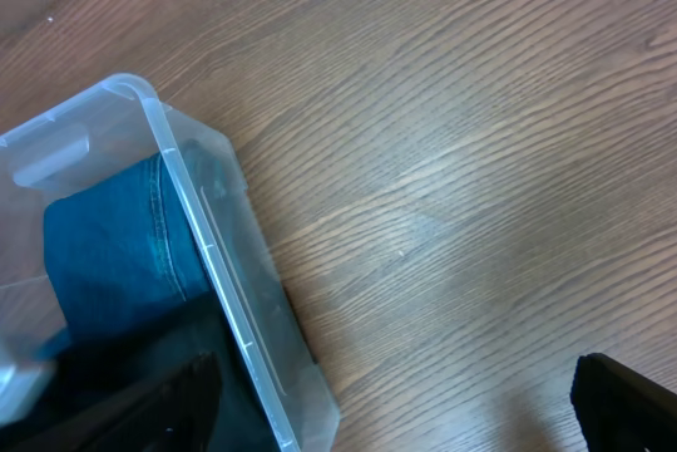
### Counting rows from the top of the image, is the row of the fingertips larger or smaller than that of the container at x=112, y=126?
larger

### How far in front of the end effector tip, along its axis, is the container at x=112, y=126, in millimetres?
~290 millimetres

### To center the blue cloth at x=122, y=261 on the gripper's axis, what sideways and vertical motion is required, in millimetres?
left 262 millimetres; down 120 millimetres

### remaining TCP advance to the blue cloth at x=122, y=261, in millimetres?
~260 millimetres

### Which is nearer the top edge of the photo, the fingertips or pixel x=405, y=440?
the fingertips

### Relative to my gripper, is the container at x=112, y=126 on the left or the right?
left

